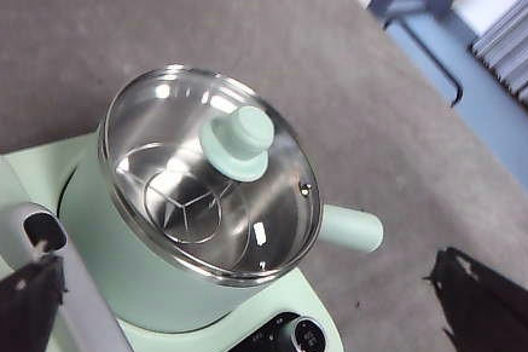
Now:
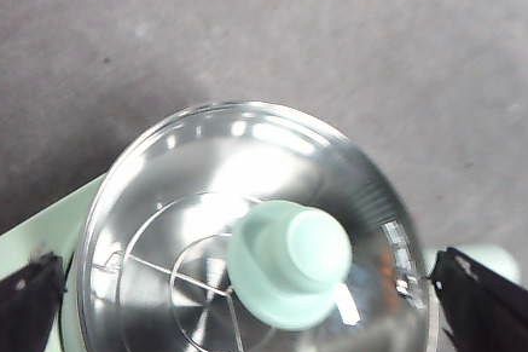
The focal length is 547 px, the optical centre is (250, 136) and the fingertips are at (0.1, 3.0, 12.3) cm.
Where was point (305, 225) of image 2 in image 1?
[250, 114]
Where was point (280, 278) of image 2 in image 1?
[233, 146]
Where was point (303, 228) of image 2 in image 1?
[249, 115]
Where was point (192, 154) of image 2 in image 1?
[172, 111]
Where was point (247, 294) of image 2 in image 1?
[215, 157]
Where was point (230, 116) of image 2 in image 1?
[201, 84]
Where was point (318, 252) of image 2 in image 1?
[257, 128]
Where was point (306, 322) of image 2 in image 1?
[248, 176]
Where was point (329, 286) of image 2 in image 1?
[263, 148]
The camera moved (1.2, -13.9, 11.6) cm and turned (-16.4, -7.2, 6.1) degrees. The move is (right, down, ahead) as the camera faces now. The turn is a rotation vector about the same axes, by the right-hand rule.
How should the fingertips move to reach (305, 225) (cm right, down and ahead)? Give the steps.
Match in image 1: (250, 114)
Lens distortion: small
Without the rotation = (250, 114) rotated by (16.4, 7.2, -6.1) degrees = (310, -54)
Parallax in y = -54 − 225 = -279 px
Pixels from centre = -54 − 136 = -190 px
Depth = (focal length × move down − pixels from centre × move ahead) ÷ parallax = (547 × (-13.9) − (-190) × 11.6) ÷ (-279) = (-7603.3 − (-2204)) ÷ (-279) = -5399.3 ÷ (-279) = 19.4 cm
Right of the camera = (x − centre x) × depth ÷ focal length = (305 − 250) × 19.4 ÷ 547 = 2.0 cm
Down from the camera = (y − centre y) × depth ÷ focal length = (225 − 136) × 19.4 ÷ 547 = 3.2 cm
From the fingertips = (right, down, depth) − fingertips = (2.0, 3.2, 19.4) − (0.1, 3.0, 12.3) = (1.9, 0.2, 7.1) cm
If I closed now, would that point be between the fingertips? no
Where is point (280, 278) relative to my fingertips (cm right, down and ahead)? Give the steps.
Match in image 1: (233, 146)
Lens distortion: small
Without the rotation = (233, 146) rotated by (16.4, 7.2, -6.1) degrees = (295, -16)
Parallax in y = -16 − 278 = -294 px
Pixels from centre = -16 − 136 = -152 px
Depth = (focal length × move down − pixels from centre × move ahead) ÷ parallax = (547 × (-13.9) − (-152) × 11.6) ÷ (-294) = (-7603.3 − (-1763.2)) ÷ (-294) = -5840.1 ÷ (-294) = 19.9 cm
Right of the camera = (x − centre x) × depth ÷ focal length = (280 − 250) × 19.9 ÷ 547 = 1.1 cm
Down from the camera = (y − centre y) × depth ÷ focal length = (278 − 136) × 19.9 ÷ 547 = 5.2 cm
From the fingertips = (right, down, depth) − fingertips = (1.1, 5.2, 19.9) − (0.1, 3.0, 12.3) = (1.0, 2.2, 7.6) cm
If I closed now, would that point be between the fingertips? no
